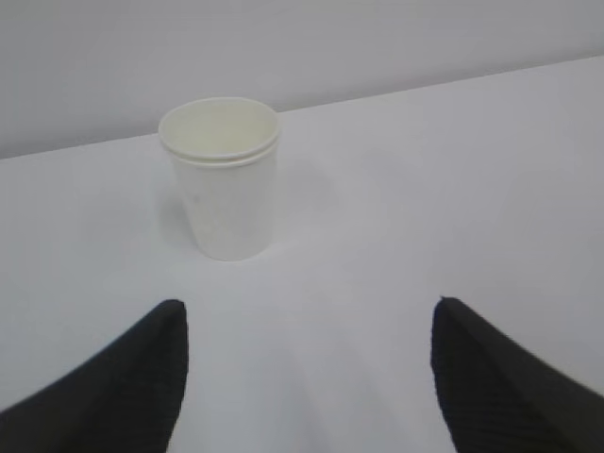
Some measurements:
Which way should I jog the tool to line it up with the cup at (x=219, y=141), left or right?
left
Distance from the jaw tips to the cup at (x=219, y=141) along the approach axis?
7.9 in
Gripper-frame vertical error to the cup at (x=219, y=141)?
0.4 in up
